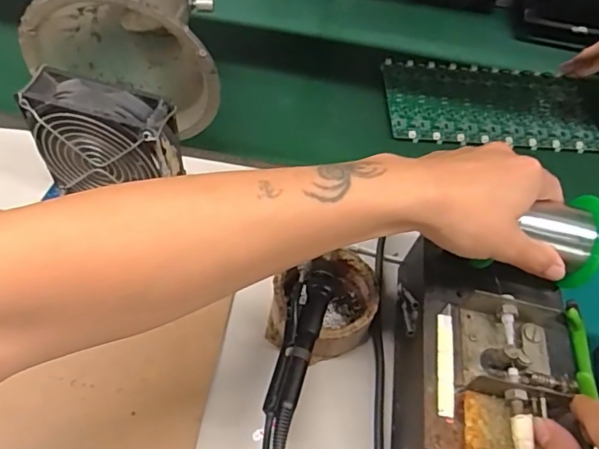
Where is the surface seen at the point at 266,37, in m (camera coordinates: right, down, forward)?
(-0.045, -0.252, 0.691)

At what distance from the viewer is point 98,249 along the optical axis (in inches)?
9.01

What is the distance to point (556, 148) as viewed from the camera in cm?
58.9

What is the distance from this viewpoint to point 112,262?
23.2cm

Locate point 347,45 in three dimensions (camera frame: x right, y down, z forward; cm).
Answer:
(6.3, -23.6, 67.8)

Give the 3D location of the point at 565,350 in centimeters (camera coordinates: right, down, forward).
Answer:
(19.3, 9.2, 37.2)

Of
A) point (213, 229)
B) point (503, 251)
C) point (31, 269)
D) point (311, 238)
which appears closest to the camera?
point (31, 269)

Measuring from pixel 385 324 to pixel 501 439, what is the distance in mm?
142

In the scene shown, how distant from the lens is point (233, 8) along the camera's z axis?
0.717 m

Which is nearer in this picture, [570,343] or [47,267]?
[47,267]

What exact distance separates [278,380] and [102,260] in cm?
16.6

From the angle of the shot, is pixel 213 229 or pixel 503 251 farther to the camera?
pixel 503 251

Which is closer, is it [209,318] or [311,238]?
[311,238]

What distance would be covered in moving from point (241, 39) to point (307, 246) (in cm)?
48.0

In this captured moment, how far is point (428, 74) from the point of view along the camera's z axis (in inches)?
25.27

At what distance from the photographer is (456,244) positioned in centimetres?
31.8

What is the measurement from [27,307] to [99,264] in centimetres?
3.7

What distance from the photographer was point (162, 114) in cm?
40.4

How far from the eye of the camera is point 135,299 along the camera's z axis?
0.242 meters

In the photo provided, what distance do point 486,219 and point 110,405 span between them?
0.982 ft

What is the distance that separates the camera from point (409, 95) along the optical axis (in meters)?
0.617

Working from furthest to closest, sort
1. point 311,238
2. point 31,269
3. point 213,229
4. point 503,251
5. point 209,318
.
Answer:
1. point 209,318
2. point 503,251
3. point 311,238
4. point 213,229
5. point 31,269

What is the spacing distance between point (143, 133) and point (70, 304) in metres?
0.193
